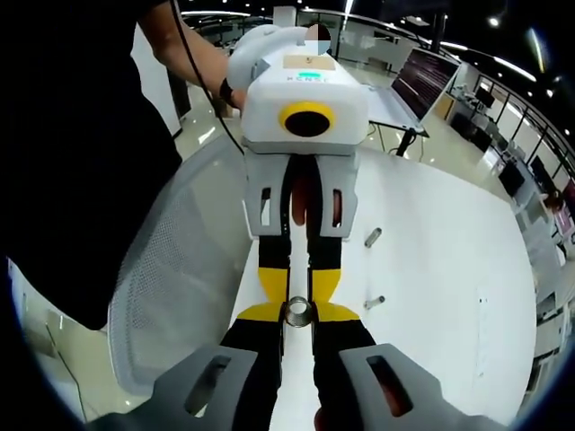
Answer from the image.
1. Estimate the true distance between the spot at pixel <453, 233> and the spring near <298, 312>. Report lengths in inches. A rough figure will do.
20 inches
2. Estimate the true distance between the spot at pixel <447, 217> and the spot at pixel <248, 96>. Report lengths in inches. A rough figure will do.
23 inches
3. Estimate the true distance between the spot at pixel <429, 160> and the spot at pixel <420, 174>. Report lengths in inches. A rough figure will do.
83 inches
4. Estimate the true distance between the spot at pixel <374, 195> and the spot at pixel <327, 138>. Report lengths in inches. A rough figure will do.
15 inches
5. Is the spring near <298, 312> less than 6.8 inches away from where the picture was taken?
yes
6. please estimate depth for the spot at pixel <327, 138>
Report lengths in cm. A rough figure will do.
10 centimeters
